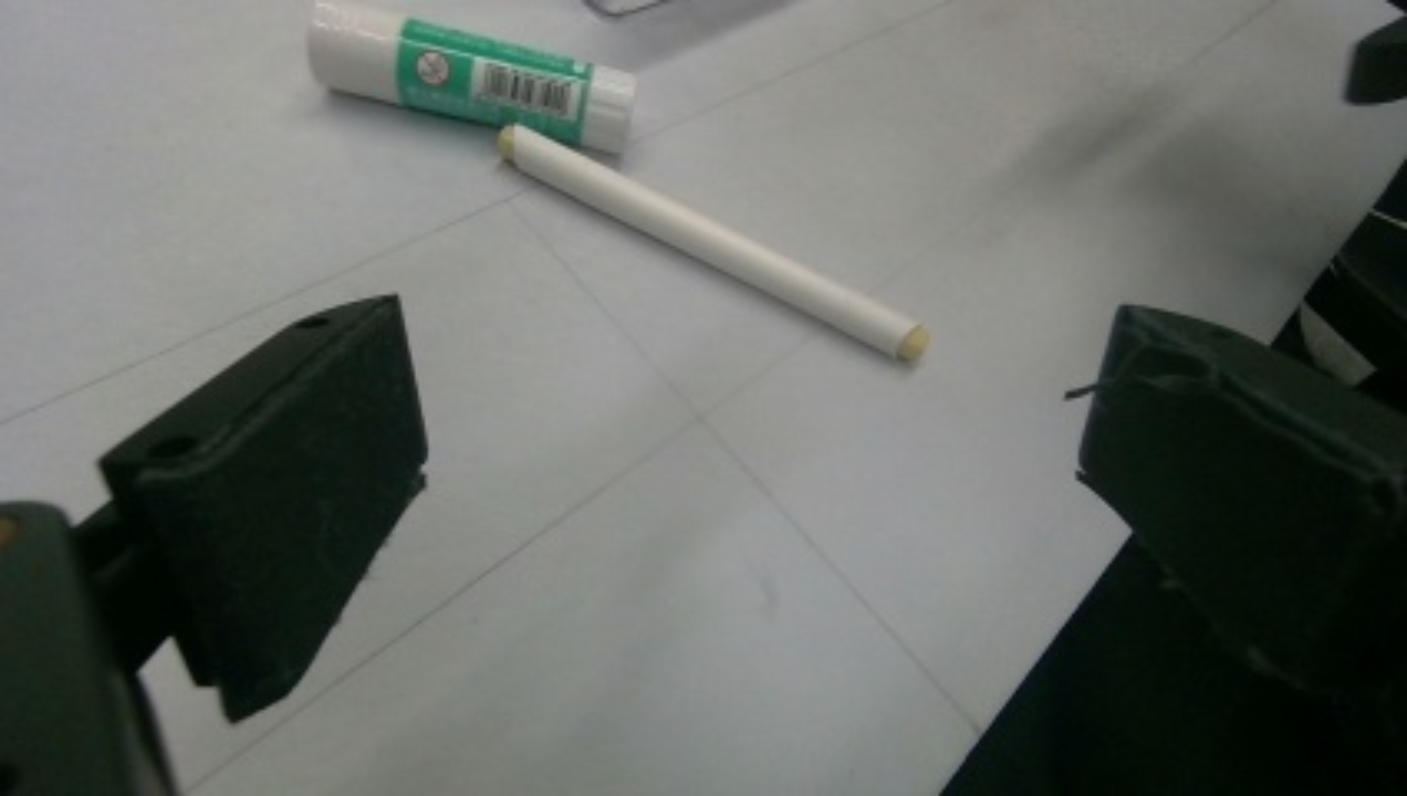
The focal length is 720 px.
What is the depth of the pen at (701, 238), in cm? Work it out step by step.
Real size ≈ 14.8 cm
Endpoints: (498, 136), (925, 350)
Apparent size = √((925 - 498)² + (350 - 136)²) = 478 px
Distance = focal length · real size / apparent size = 720 · 14.8 / 478 = 22.3 cm
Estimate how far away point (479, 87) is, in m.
0.216
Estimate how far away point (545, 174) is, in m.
0.224
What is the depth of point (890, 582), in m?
0.193
